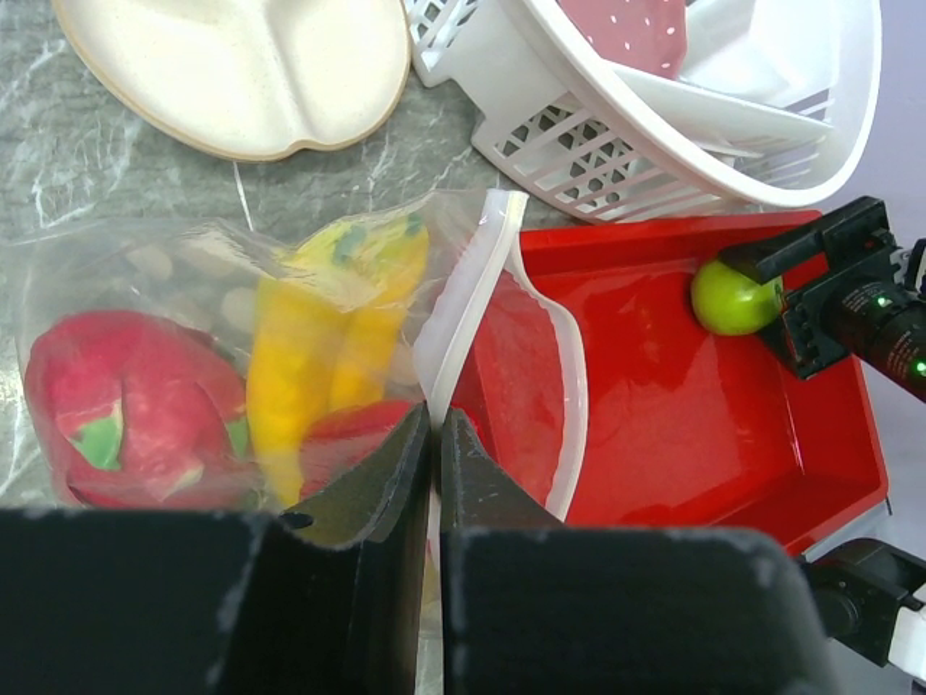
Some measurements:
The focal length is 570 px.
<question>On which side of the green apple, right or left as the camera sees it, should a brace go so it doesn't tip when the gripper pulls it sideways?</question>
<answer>Left</answer>
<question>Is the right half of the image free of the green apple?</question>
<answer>No</answer>
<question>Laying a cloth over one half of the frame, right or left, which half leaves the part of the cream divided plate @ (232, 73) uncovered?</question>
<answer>Right</answer>
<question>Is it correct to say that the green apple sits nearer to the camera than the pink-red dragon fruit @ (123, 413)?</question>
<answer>No</answer>
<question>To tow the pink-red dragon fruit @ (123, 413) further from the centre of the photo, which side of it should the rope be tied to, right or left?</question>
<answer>Left</answer>
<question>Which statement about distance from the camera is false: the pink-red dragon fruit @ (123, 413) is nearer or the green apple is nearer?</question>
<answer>The green apple is nearer</answer>
